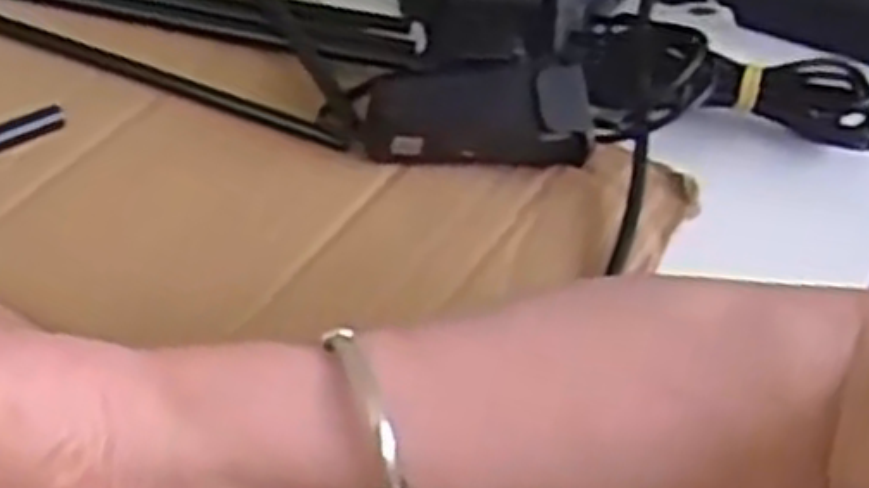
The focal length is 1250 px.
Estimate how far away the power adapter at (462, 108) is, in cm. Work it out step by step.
Opposite edges: (362, 114), (590, 114)
Actual span ~ 7.9 cm
Span in the image = 590 - 362 = 228 px
Depth = focal length * actual span / span in the image = 1250 * 7.9 / 228 = 43.3 cm
